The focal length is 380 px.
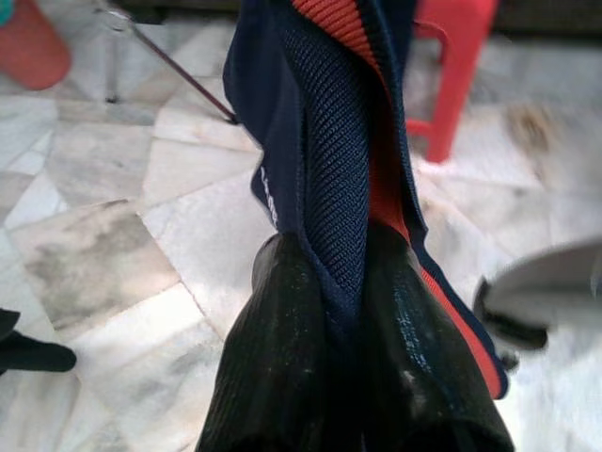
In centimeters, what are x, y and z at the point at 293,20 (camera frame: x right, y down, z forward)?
(-0.2, -3.6, 6.7)

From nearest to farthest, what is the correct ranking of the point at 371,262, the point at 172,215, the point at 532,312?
1. the point at 371,262
2. the point at 532,312
3. the point at 172,215

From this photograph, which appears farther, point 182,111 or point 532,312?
point 182,111

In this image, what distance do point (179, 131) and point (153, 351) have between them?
58.6 cm

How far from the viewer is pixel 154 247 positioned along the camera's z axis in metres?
0.94

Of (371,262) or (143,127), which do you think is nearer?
(371,262)

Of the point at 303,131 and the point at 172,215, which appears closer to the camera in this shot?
the point at 303,131

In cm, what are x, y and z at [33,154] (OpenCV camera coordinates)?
(-77.2, -19.8, 107.8)

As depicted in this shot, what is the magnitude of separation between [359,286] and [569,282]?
391mm

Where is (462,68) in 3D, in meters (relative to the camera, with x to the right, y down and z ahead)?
(0.312, -0.309, 0.751)

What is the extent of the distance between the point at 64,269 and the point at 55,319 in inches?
4.79

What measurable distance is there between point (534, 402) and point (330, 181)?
0.90 meters

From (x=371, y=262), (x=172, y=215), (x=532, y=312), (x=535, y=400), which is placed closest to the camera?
(x=371, y=262)

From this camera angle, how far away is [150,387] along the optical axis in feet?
2.70

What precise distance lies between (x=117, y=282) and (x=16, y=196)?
414 millimetres

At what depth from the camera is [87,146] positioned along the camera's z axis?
1.07 m

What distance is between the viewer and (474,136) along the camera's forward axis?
1.00 metres

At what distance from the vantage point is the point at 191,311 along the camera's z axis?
0.88 m

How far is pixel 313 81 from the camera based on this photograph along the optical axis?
6.7cm

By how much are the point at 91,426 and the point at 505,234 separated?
1019 mm

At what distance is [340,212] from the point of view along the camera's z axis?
69 mm

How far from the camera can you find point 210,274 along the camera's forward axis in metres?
0.91

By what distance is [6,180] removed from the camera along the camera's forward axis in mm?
1054
